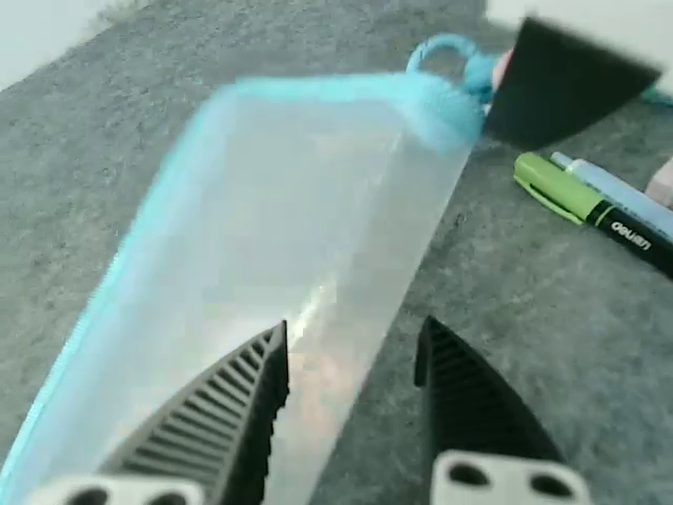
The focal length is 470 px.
- The spot at (223, 364) or the green marker seen at (557, 189): which one is nearer the camera?
Options: the spot at (223, 364) | the green marker seen at (557, 189)
- the spot at (223, 364)
- depth of the blue pen seen at (620, 194)
Options: 0.33 m | 0.17 m
- 0.17 m
- Camera-to-spot at (461, 194) range?
Options: 0.81 m | 0.20 m | 0.10 m | 0.40 m
- 0.20 m
- Could you figure out which of the spot at (388, 482) and the spot at (80, 296) is farther away?
Options: the spot at (80, 296) | the spot at (388, 482)
- the spot at (80, 296)
- what's the real distance the green marker seen at (557, 189) to the spot at (489, 166)
No need to be exact.
- 0.03 m
- I'm wondering how far the spot at (80, 296) is from the blue pen seen at (620, 194).
Options: 0.24 m | 0.17 m
- 0.24 m
- Tell me how far into the scene the spot at (32, 363) sits, measured from the camera.
Options: 0.06 m | 0.11 m | 0.03 m | 0.22 m
- 0.22 m
- The spot at (489, 166) — depth?
Options: 0.20 m | 0.28 m
- 0.20 m
